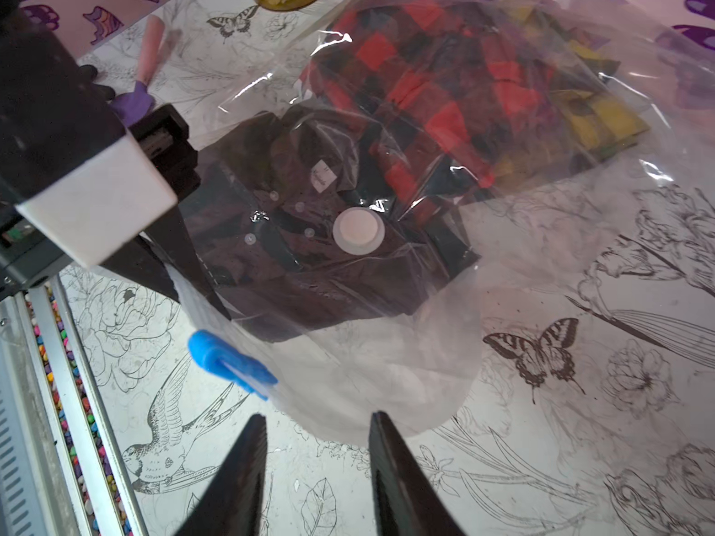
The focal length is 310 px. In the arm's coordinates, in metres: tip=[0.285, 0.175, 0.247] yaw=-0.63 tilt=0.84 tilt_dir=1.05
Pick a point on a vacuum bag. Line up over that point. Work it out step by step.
Vacuum bag: pixel (383, 366)
Where the gripper would land: (348, 402)
Offset right in the image: about 0.037 m
Offset up in the image: about 0.032 m
Image right, in the arm's axes = (cos(yaw), sin(yaw)) = (cos(-0.63), sin(-0.63)) = (0.808, -0.589)
Image up, in the arm's axes = (-sin(yaw), cos(yaw)) = (0.589, 0.808)
Move = offset right * image right + offset up * image up = 0.037 * (0.808, -0.589) + 0.032 * (0.589, 0.808) = (0.049, 0.004) m
New position = tip + move = (0.285, 0.175) + (0.049, 0.004) = (0.334, 0.179) m
Length of the move = sqrt(0.049^2 + 0.004^2) = 0.049 m
Lined up already (within 0.02 m)? 0.049 >= 0.02, so no
